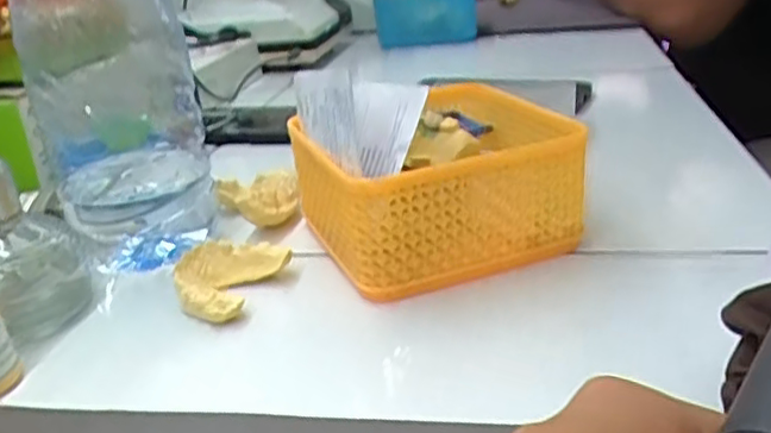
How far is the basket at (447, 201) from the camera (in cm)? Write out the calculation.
Opposite edges: (298, 187), (584, 187)
Real size ≈ 16.1 cm
Size in the image = 584 − 298 = 286 px
Focal length ≈ 720 px
Distance = focal length × real size / size in the image = 720 × 16.1 / 286 = 40.5 cm
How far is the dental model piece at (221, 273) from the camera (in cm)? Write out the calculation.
Opposite edges: (174, 267), (284, 267)
Real size ≈ 5.6 cm
Size in the image = 284 − 174 = 110 px
Distance = focal length × real size / size in the image = 720 × 5.6 / 110 = 36.7 cm
